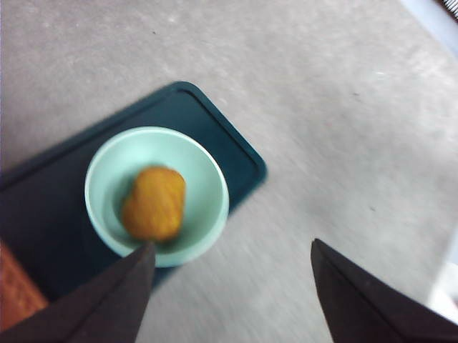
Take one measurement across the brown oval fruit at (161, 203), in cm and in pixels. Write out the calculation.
Real size ≈ 5.6 cm
Opposite edges: (124, 200), (183, 206)
Apparent size = √((183 − 124)² + (206 − 200)²) = 59 px
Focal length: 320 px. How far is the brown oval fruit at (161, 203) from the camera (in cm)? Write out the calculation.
Depth = focal length × real size / apparent size = 320 × 5.6 / 59 = 30.4 cm
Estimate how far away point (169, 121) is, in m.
0.38
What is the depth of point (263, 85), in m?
0.47
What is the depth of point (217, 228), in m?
0.29
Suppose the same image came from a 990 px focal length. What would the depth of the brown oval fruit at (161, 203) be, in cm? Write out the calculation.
Depth = focal length × real size / apparent size = 990 × 5.6 / 59 = 94.0 cm
